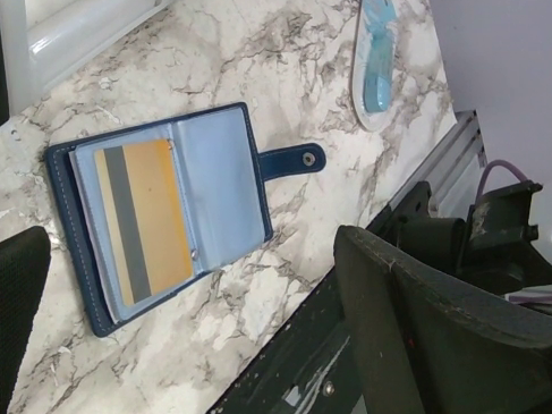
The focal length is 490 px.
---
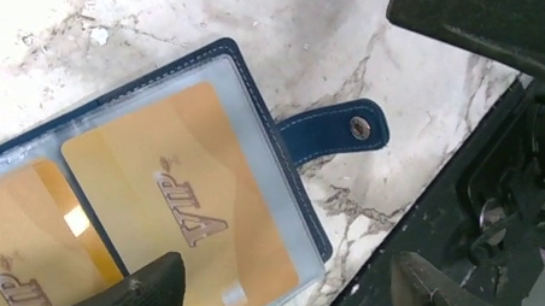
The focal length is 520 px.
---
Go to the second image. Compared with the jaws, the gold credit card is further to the left in the image.
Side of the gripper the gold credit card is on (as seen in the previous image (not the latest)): left
